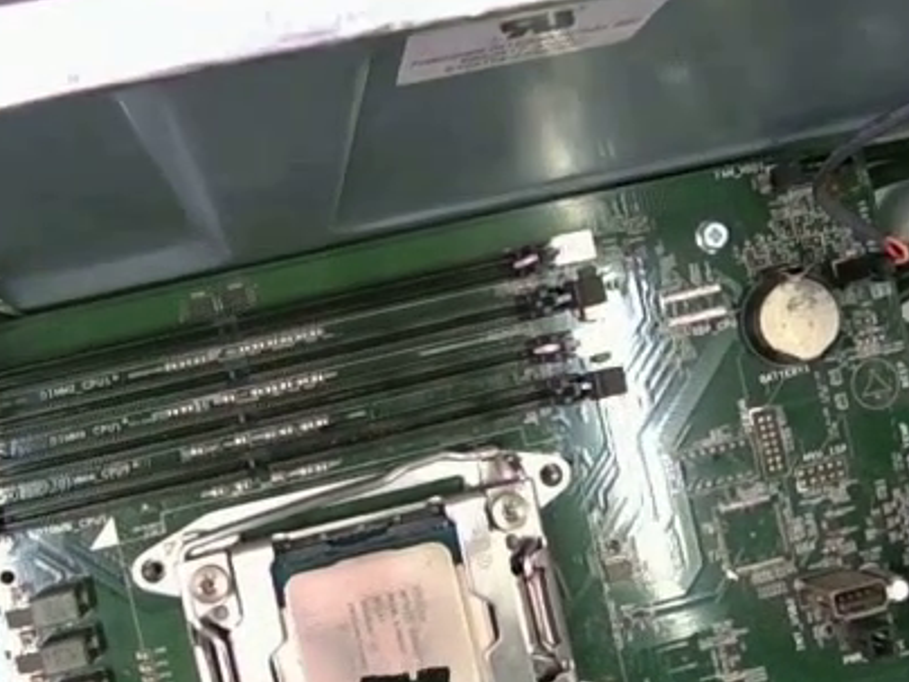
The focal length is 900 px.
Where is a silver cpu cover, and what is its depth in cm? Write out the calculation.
Position in the image: (415, 568)
Endpoints: (194, 646), (558, 601)
Span in the image = √((558 - 194)² + (646 - 601)²) = 367 px
True span ≈ 8.3 cm
Distance = focal length × true span / span in the image = 900 × 8.3 / 367 = 20.4 cm
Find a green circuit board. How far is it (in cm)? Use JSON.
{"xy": [745, 471], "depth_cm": 21.4}
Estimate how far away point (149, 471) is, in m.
0.20
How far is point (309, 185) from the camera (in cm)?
14.9
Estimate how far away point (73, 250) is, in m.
0.17
